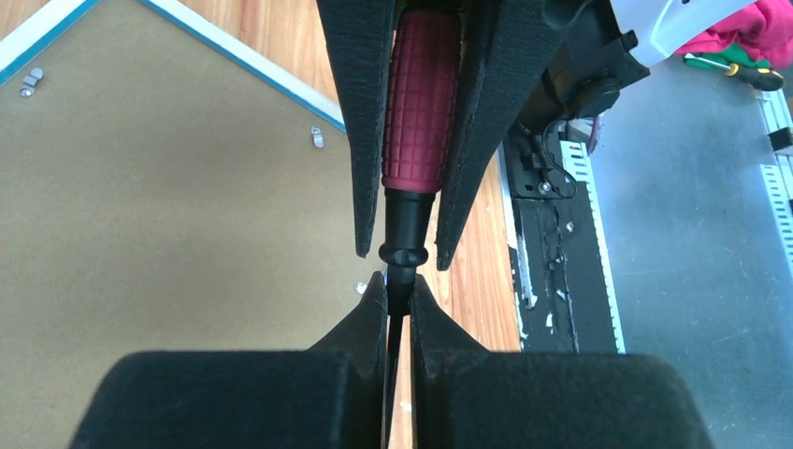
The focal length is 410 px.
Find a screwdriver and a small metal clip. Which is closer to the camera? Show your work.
Screwdriver: pixel (761, 79), depth ≈ 62.2 cm
Small metal clip: pixel (34, 77), depth ≈ 28.6 cm
Comparison: 28.6 < 62.2
Closer: small metal clip
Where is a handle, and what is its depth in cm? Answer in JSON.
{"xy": [425, 56], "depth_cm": 11.1}
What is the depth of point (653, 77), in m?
0.56
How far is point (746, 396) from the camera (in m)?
0.47
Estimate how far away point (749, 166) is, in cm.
58.8
